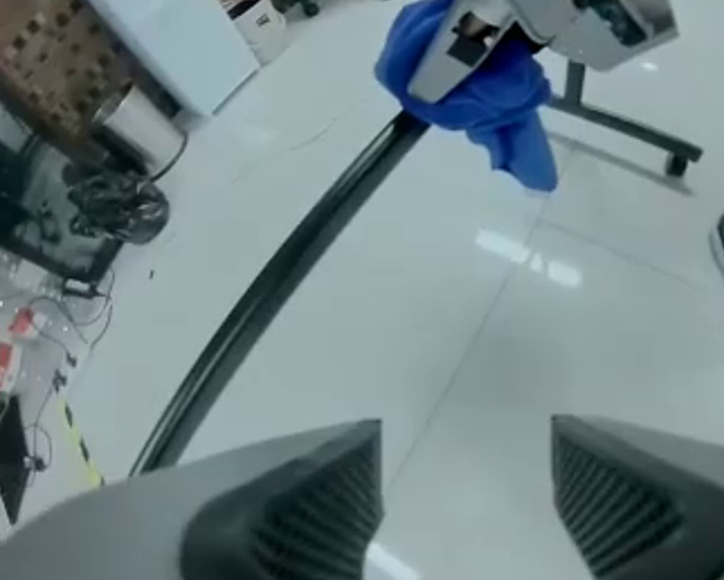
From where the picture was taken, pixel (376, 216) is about 66.2 centimeters away.
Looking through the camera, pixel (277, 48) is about 107.1 centimeters away.
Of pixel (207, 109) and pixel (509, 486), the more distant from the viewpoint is pixel (207, 109).
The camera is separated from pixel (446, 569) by 41.4 centimeters.
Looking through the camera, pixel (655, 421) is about 35.0 centimeters away.
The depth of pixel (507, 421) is 44.8 centimeters.
